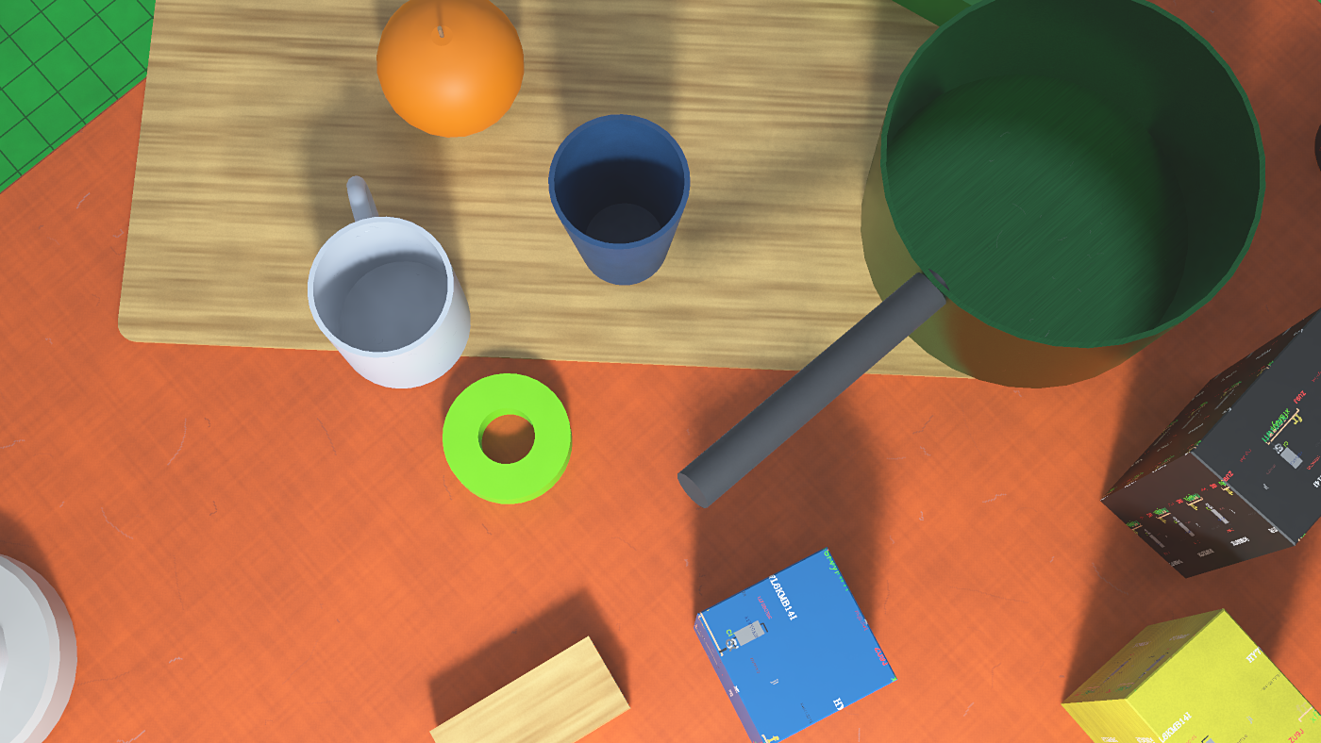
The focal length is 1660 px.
**For the point at column 781, row 458 and the box @ column 793, row 649, how much farther from the camera is the first? (Unit: centimeters)**
13.9 centimetres

**Find the depth of the cup @ column 620, row 194. (Unit: centimeters)**
96.3 centimetres

**I'd like the distance from the camera to the point at column 896, row 225. (Unit: centimeters)**
85.6 centimetres

**quick q: the point at column 847, row 298 farther from cam than the point at column 1226, row 454? True or false?**
true

**From where this photo was taken, how far away is the point at column 1028, row 348? (Unit: centimeters)**
85.8 centimetres

**How far away from the viewer does the mug @ column 388, row 297 sit? (Unit: centimeters)**
96.3 centimetres

**For this image, determine the depth of the point at column 269, row 288. (Unit: centimeters)**
96.9 centimetres

**From where this photo was taken, how far away is the point at column 27, row 732? (Unit: centimeters)**
88.6 centimetres

